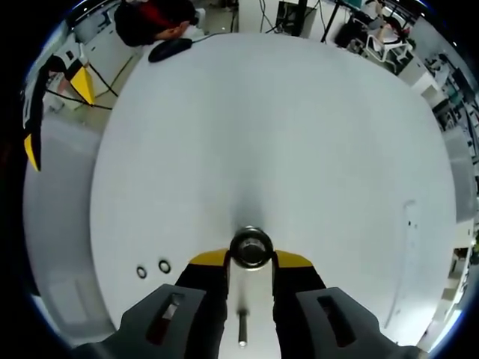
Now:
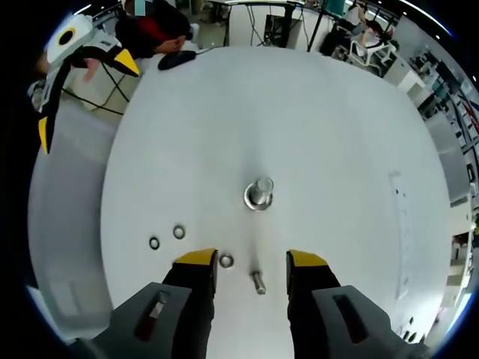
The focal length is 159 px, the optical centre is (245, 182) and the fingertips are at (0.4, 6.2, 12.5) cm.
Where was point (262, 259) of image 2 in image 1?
[251, 300]
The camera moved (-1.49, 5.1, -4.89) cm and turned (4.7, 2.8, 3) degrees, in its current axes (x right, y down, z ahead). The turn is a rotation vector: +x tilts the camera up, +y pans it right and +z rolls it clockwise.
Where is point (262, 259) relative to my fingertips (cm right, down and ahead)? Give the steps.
Same point in image 1: (251, 300)
Lens distortion: too large to triangulate
Estimated depth: about 19.0 cm
Right of the camera: about 2.2 cm
Down from the camera: about 10.1 cm
Offset = (right, down, depth) - fingertips = (2.2, 10.1, 19.0) - (0.4, 6.2, 12.5) = (1.8, 3.9, 6.5) cm
Between the fingers? no
